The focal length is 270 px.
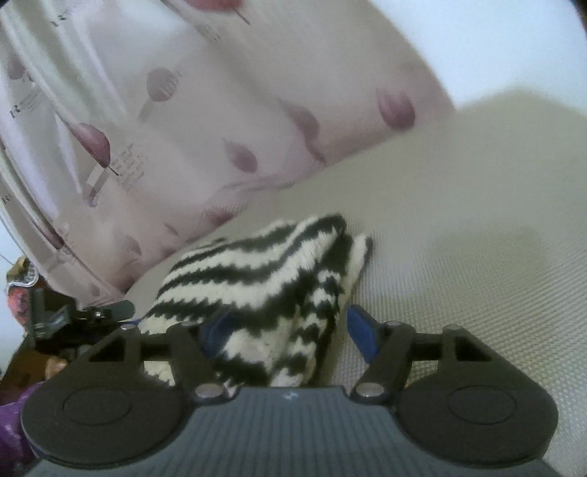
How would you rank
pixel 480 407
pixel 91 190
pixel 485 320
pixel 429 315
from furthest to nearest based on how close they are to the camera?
1. pixel 91 190
2. pixel 429 315
3. pixel 485 320
4. pixel 480 407

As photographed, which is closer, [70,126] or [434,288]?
[434,288]

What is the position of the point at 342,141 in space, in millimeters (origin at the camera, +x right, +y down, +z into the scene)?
(89, -173, 437)

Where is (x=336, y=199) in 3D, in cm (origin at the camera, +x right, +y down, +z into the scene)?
(6.3, -6.0, 36.9)

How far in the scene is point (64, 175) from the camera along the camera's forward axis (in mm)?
639

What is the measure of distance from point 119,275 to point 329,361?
944 mm

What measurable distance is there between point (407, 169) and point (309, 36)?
0.248m

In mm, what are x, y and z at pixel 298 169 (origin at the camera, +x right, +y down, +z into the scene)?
(14, -140, 514)

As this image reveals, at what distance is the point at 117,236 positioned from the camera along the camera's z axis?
2.519 feet

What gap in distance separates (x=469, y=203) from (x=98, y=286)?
1159 millimetres

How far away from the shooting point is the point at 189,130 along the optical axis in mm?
497

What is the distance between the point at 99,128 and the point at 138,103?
116 millimetres

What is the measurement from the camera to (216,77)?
0.415 meters

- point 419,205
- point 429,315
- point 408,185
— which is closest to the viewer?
point 429,315

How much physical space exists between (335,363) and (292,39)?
1.383 ft

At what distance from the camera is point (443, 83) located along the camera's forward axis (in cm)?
33.5

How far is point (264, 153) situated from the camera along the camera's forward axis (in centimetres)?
50.8

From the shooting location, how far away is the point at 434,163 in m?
0.286

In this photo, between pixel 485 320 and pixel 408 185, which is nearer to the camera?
pixel 485 320

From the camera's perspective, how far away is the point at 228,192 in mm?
582

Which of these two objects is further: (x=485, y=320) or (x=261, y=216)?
(x=261, y=216)

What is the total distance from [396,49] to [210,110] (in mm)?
351

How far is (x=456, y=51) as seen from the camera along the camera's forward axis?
291 millimetres
